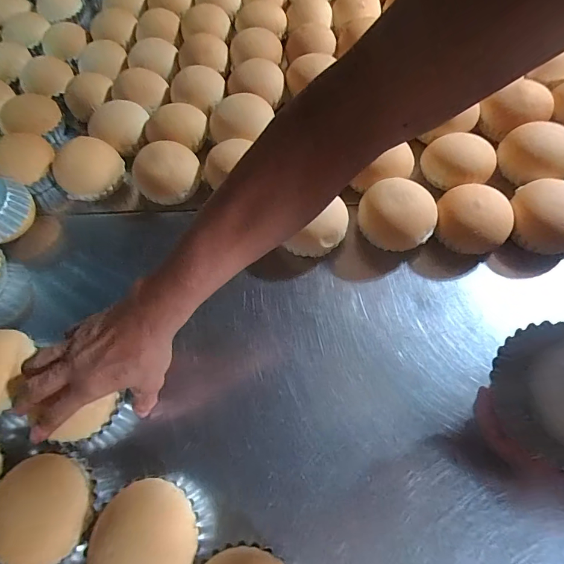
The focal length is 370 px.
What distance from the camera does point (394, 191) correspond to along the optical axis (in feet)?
1.396

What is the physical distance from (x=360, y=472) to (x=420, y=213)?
0.293 m

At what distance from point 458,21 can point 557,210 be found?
33.3 cm

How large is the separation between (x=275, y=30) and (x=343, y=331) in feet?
1.846

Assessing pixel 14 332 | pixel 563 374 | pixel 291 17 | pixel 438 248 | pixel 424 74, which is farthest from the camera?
pixel 291 17

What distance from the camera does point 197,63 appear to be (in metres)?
0.593

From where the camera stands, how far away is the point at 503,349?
314 millimetres

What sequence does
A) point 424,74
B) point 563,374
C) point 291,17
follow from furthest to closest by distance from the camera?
point 291,17
point 563,374
point 424,74

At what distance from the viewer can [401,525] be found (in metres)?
0.341

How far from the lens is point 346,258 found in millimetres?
573

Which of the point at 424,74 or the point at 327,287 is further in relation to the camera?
the point at 327,287

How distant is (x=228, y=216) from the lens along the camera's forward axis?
0.283m

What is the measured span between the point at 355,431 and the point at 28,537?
308 mm

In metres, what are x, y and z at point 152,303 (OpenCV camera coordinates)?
(-0.110, 0.019, 0.310)

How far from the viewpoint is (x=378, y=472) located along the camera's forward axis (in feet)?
1.190

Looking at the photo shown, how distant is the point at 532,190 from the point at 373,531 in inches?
16.79

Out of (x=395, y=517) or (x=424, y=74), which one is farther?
(x=395, y=517)

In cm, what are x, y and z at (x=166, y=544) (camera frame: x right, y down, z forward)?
(-9.6, 21.7, 30.4)

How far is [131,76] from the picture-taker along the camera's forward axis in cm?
58.6

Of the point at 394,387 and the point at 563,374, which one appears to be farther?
the point at 394,387

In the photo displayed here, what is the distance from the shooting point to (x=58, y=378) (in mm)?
325

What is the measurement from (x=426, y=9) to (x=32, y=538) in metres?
0.486

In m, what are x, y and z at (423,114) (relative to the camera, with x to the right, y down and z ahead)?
(0.092, -0.108, 0.238)
